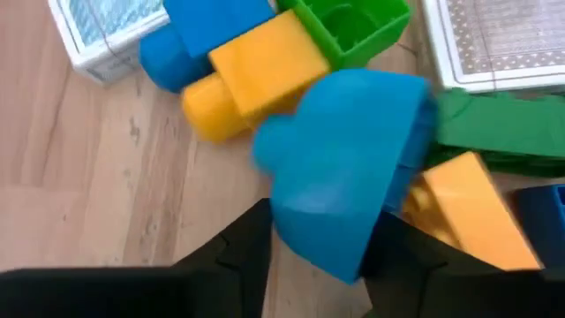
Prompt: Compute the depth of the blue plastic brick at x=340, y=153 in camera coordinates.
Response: 7.9 cm

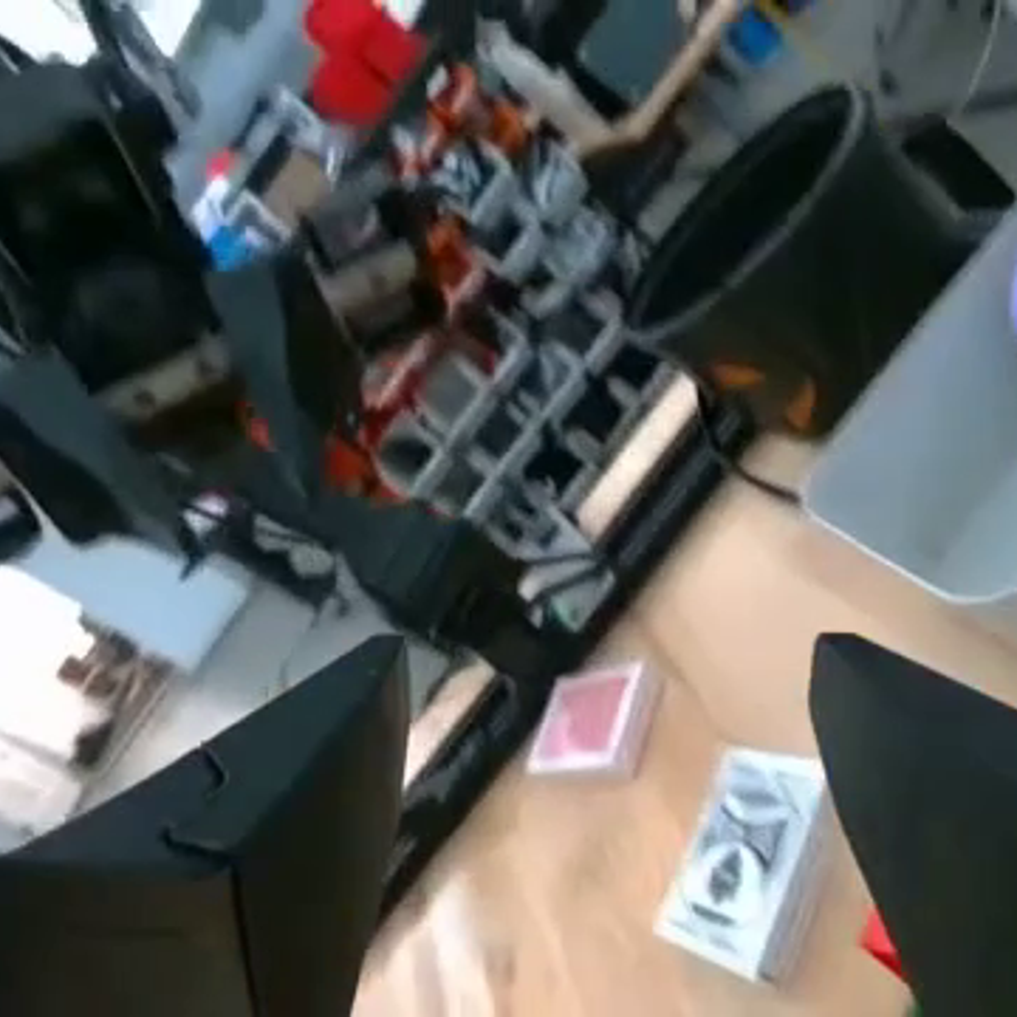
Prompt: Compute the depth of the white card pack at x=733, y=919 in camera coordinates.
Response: 37.2 cm

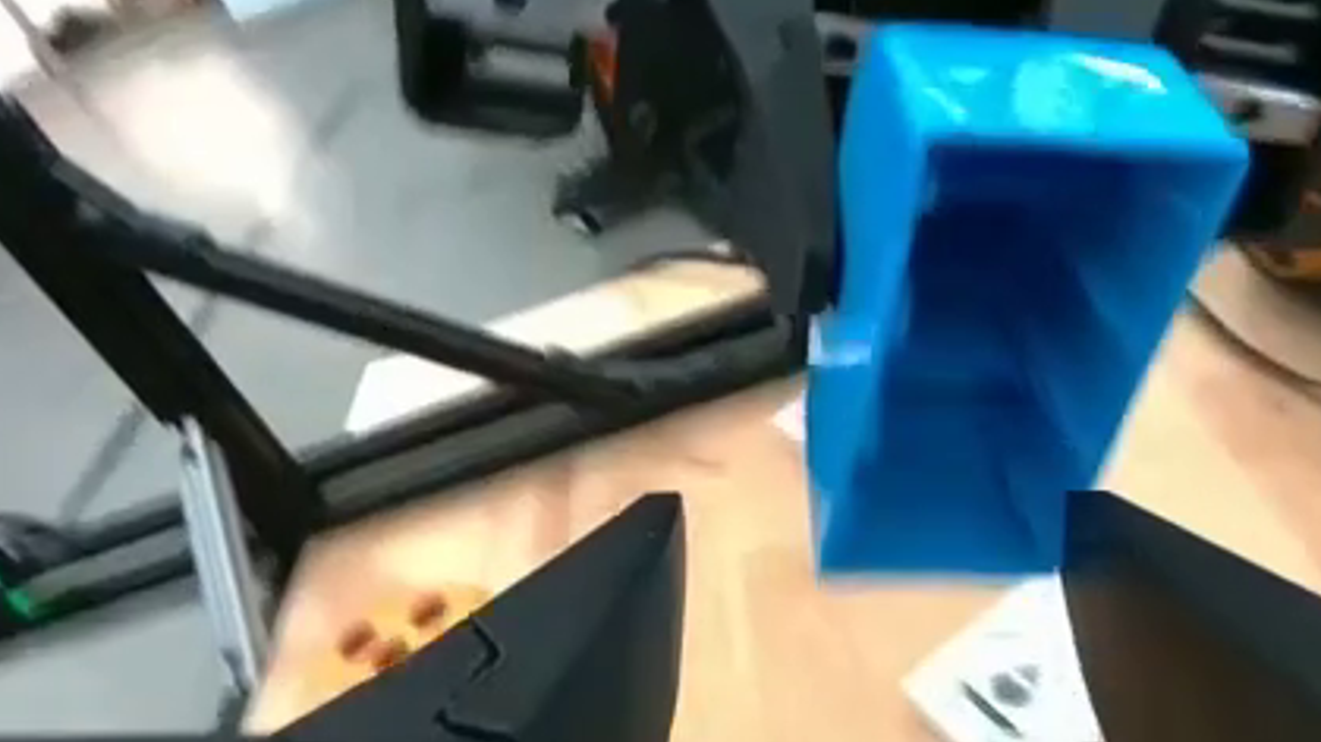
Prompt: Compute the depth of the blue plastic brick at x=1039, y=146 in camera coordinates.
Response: 9.5 cm

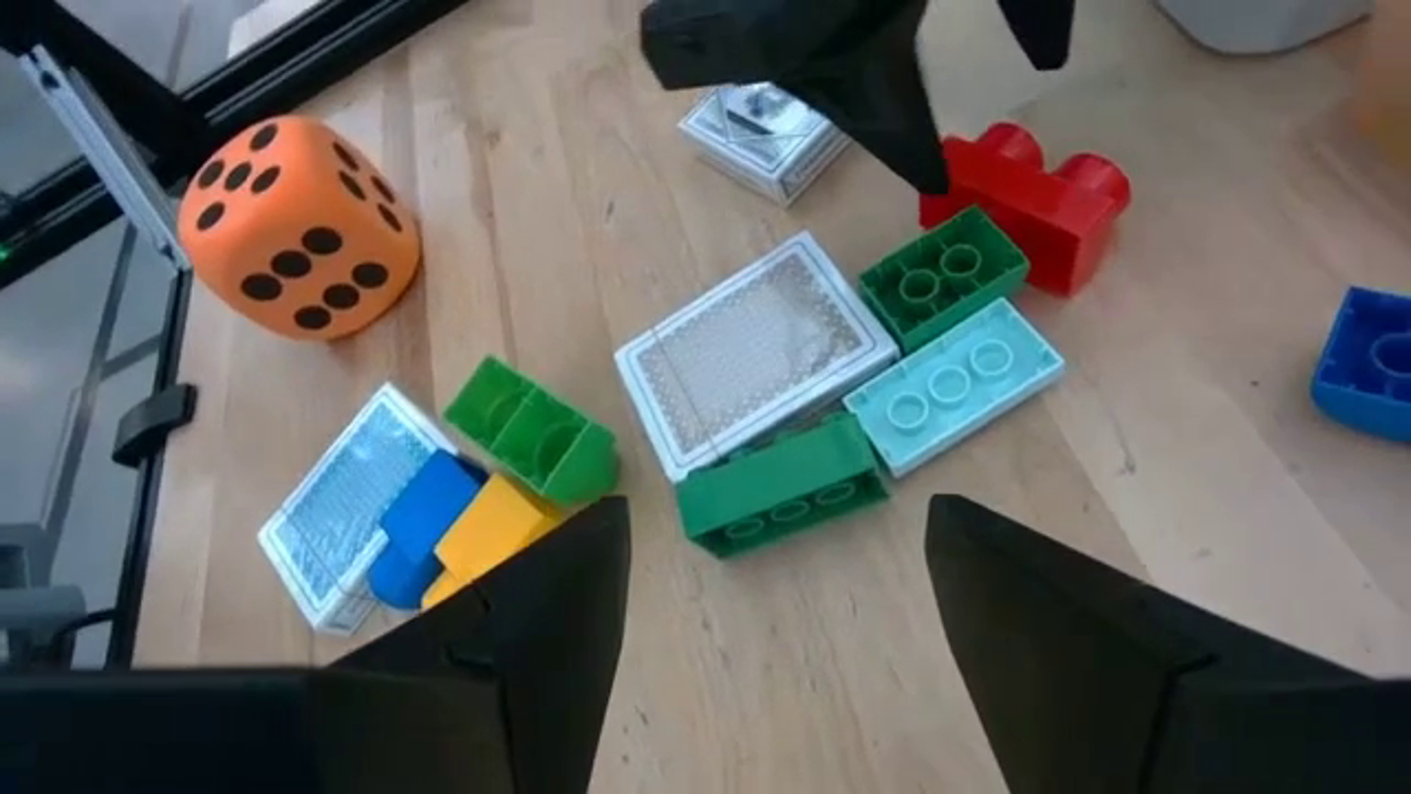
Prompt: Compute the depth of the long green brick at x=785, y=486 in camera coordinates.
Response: 21.9 cm

